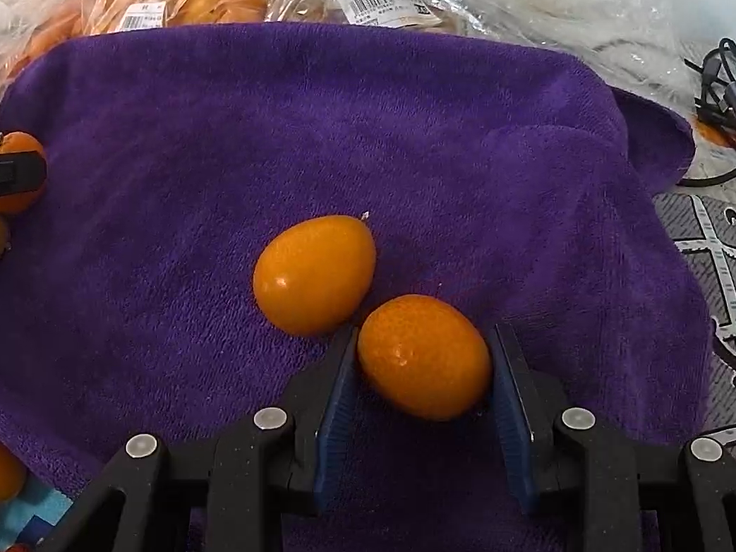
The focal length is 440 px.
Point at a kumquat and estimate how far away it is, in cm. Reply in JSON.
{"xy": [425, 356], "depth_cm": 9.9}
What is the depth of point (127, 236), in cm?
14.7
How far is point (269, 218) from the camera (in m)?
0.16
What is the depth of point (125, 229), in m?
0.15
